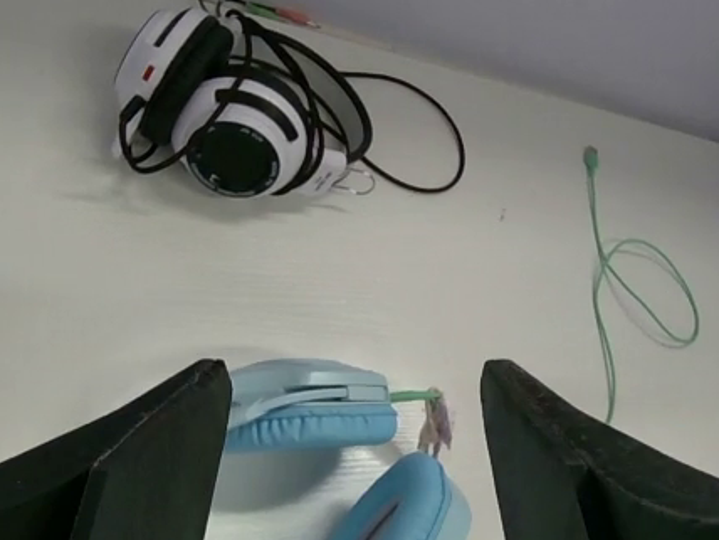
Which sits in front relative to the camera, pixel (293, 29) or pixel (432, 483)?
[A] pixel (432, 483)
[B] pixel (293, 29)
A
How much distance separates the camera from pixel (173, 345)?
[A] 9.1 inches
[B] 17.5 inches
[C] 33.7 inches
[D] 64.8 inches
B
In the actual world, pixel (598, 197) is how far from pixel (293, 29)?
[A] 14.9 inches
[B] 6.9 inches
A
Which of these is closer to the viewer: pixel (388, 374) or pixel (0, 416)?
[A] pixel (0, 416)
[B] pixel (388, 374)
A
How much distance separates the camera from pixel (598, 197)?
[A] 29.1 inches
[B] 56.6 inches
A
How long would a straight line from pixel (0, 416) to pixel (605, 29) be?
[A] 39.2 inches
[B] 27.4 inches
B
